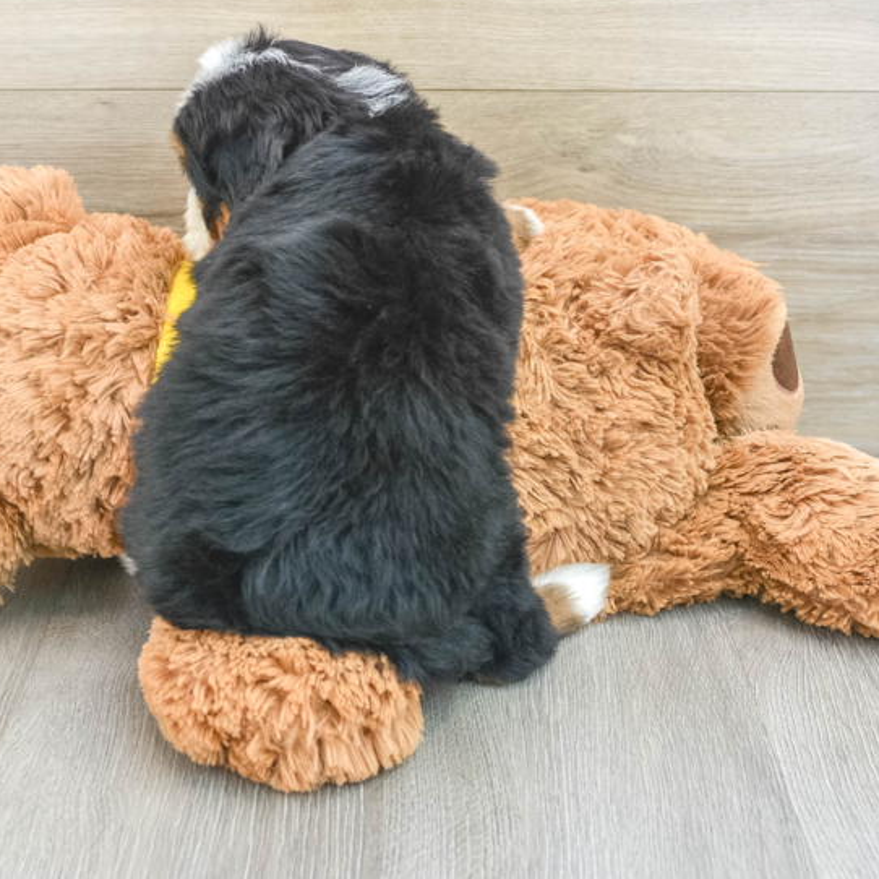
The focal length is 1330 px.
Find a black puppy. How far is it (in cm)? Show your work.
Pixel: (341, 378)
Edge pixels: (292, 42), (404, 675)
Size in pixels = sqrt((404 - 292)^2 + (675 - 42)^2) = 643 px
Physical size: about 26.0 cm
Depth = focal length * physical size / size in pixels = 1330 * 26.0 / 643 = 53.8 cm
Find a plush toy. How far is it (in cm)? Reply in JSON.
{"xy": [586, 459], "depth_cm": 64.1}
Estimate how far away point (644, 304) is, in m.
0.637
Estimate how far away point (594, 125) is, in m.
0.745
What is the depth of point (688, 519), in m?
0.676
